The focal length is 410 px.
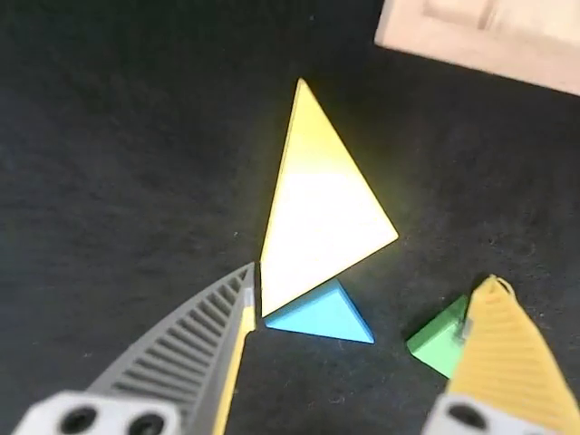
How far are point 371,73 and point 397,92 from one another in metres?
0.01

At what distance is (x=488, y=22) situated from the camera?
0.12 metres

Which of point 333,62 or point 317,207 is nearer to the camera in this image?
point 333,62

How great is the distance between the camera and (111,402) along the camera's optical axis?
72mm

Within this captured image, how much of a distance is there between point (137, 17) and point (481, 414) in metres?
0.13

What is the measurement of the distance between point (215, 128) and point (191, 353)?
73 millimetres

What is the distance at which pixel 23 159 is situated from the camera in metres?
0.14

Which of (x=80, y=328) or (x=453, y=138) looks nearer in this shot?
(x=453, y=138)

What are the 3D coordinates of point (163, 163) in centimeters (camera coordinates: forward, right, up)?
(13.9, -3.9, 1.6)

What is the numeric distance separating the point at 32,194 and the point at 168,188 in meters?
0.05

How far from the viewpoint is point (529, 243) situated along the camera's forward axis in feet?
0.53

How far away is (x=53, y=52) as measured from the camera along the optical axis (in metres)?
0.12

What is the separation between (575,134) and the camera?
0.14 metres

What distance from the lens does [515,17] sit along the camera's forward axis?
0.12 m

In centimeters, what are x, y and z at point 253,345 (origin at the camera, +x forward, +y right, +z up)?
(17.5, -1.1, -5.7)

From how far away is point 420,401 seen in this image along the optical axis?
197 mm

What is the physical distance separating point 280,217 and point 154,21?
0.244 ft

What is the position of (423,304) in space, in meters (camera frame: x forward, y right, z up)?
(0.172, 0.060, -0.038)

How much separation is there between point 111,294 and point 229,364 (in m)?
0.08

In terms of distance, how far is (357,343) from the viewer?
17.9cm

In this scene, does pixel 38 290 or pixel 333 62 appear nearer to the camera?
pixel 333 62
